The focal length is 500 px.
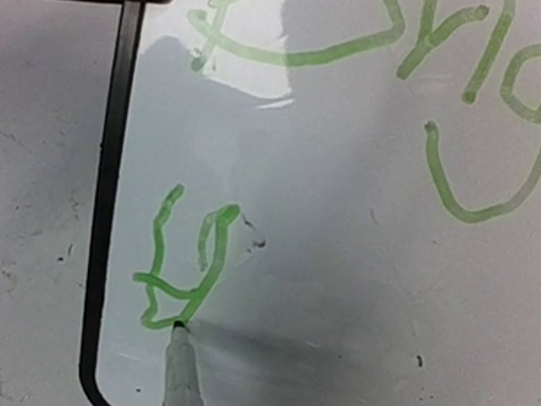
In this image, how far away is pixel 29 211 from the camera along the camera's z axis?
0.772 feet

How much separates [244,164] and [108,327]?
0.227 feet

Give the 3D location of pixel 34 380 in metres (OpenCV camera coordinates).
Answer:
(-0.098, 0.074, 0.185)

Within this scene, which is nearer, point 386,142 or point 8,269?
point 386,142

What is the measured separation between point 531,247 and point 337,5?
0.079 metres

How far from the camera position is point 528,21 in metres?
0.104

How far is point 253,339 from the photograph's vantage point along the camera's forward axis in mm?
143

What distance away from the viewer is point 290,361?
5.67 inches

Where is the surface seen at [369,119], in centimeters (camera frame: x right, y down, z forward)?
(2.4, -2.0, 11.8)

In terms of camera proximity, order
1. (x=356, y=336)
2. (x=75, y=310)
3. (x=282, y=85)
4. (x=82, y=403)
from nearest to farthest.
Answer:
(x=282, y=85), (x=356, y=336), (x=82, y=403), (x=75, y=310)

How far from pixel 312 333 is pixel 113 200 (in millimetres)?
67

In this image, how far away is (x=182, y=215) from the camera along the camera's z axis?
132 mm

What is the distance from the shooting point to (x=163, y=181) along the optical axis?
0.423ft

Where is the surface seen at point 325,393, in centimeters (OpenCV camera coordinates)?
(1.8, 5.8, 14.7)

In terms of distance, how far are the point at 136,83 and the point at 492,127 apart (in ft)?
0.288

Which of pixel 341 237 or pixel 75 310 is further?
pixel 75 310

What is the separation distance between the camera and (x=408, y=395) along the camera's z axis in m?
0.143

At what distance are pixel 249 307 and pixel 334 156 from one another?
0.049 meters

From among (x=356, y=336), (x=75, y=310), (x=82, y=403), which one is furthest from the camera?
(x=75, y=310)

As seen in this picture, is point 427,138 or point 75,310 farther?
point 75,310

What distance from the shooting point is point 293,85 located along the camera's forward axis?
0.384ft

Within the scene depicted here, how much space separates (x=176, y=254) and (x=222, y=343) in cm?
3.1

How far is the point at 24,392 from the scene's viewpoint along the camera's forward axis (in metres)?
0.180
